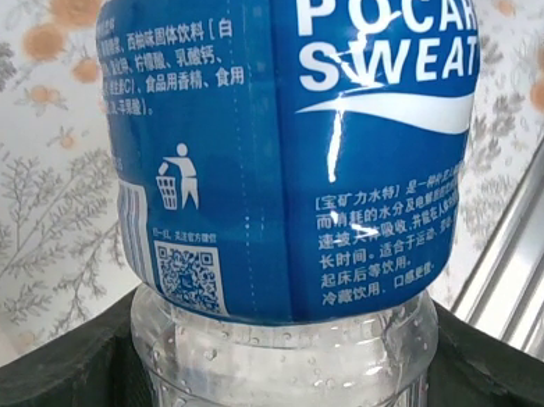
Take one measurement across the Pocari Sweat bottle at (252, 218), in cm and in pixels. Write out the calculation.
True span ≈ 5.2 cm
Opposite edges: (121, 218), (454, 218)
Apparent span = 454 - 121 = 333 px
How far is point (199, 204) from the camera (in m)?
0.07
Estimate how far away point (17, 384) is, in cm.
7.7
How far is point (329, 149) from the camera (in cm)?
6.9
